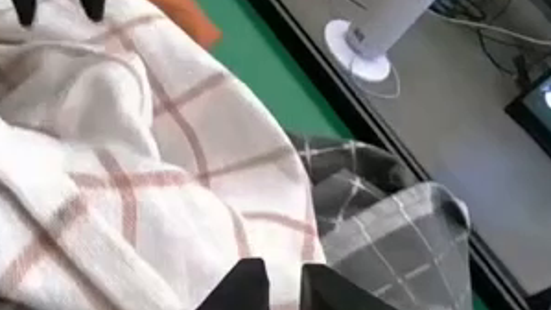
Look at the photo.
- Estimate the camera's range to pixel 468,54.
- 2.769 meters
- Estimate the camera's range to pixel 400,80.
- 2.338 meters
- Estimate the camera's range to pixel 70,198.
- 0.198 meters
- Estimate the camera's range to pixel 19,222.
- 0.185 meters
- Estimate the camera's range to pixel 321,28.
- 2.215 meters
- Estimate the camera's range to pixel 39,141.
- 0.210 meters
